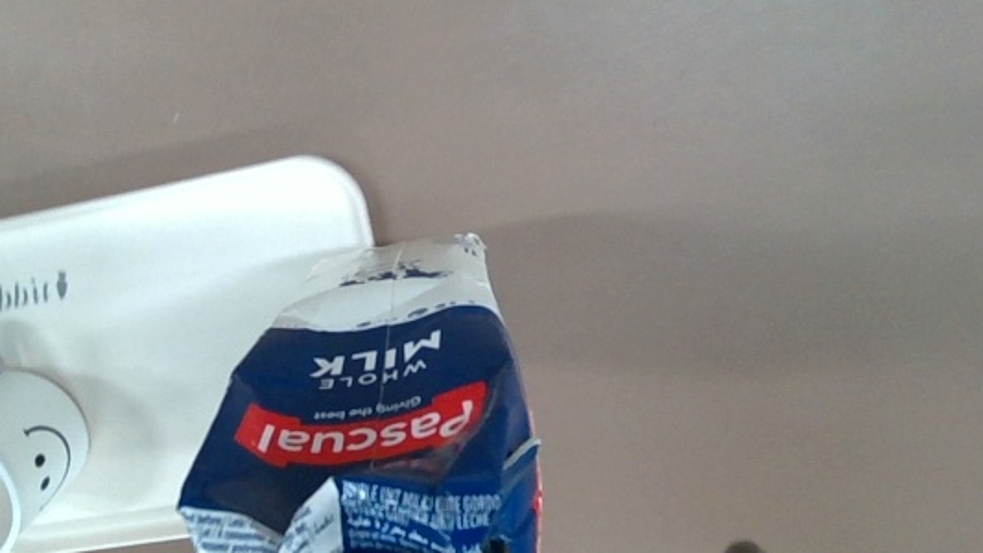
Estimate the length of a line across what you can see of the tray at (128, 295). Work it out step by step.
Real size ≈ 22.3 cm
Opposite edges: (110, 198), (182, 537)
Apparent size = √((182 - 110)² + (537 - 198)²) = 347 px
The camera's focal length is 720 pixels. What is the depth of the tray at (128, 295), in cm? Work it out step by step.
Distance = focal length · real size / apparent size = 720 · 22.3 / 347 = 46.3 cm
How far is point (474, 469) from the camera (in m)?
0.124
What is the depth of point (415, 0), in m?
0.373
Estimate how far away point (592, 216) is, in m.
0.399
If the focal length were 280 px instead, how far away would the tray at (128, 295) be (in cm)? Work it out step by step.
Distance = focal length · real size / apparent size = 280 · 22.3 / 347 = 18.0 cm
